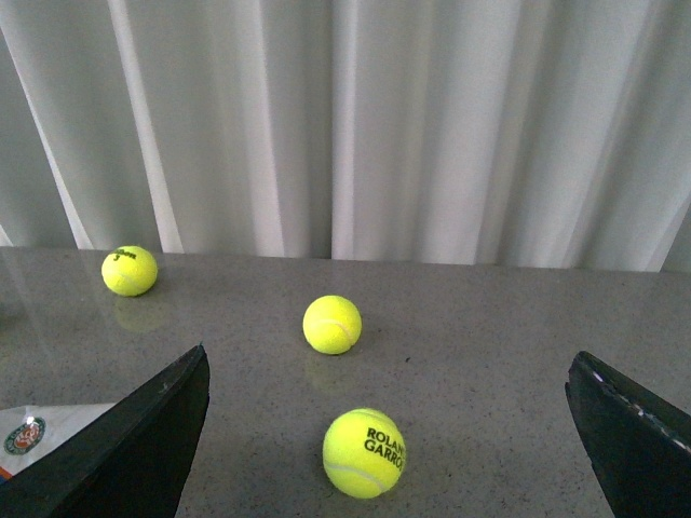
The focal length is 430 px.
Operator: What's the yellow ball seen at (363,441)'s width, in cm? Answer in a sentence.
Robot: From the image, the width of the yellow ball seen at (363,441) is estimated at 6.5 cm.
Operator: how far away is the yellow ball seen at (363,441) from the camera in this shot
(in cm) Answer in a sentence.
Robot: The photo places the yellow ball seen at (363,441) at a depth of 32.7 cm.
